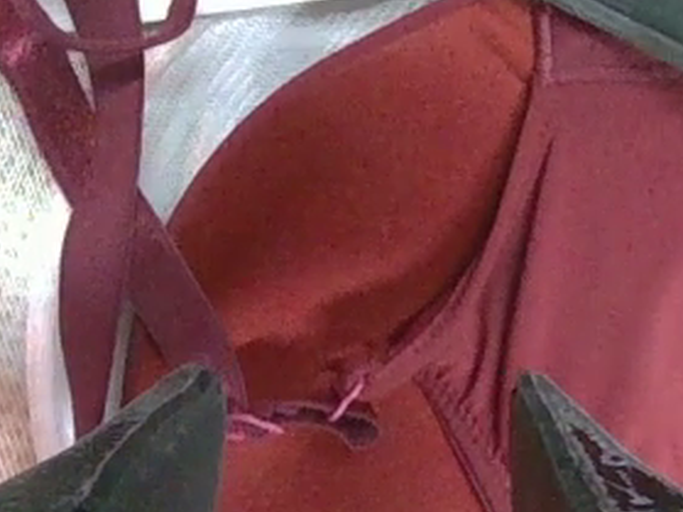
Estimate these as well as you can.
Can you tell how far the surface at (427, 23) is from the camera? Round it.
19 cm
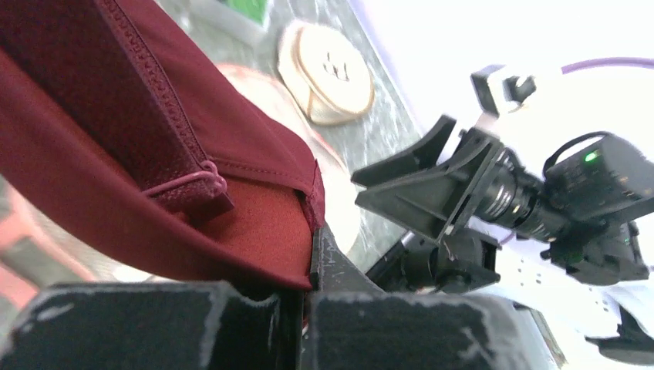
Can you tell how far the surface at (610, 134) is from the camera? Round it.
27 cm
